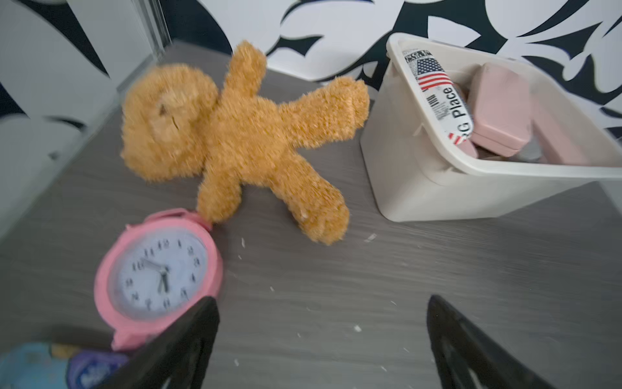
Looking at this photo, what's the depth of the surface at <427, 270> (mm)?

Approximately 328 millimetres

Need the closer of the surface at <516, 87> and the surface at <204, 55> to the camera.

The surface at <516, 87>

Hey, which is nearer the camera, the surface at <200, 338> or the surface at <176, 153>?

The surface at <200, 338>

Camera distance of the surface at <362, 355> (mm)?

Approximately 252 millimetres

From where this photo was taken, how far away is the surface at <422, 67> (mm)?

Approximately 278 millimetres

